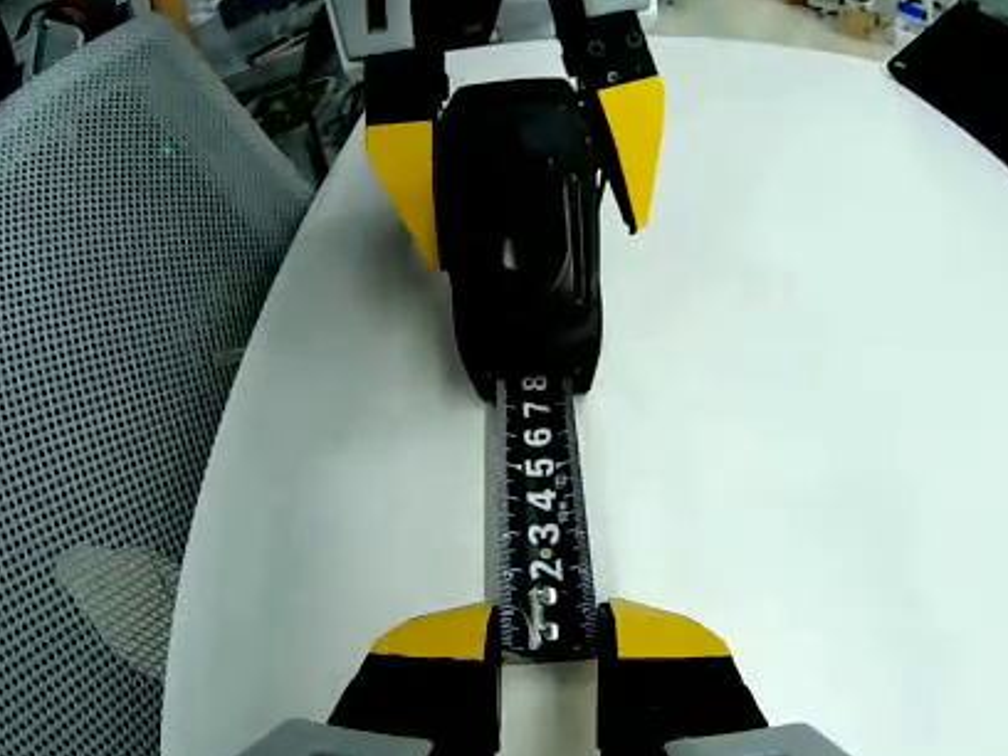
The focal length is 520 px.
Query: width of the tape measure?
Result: 2 cm
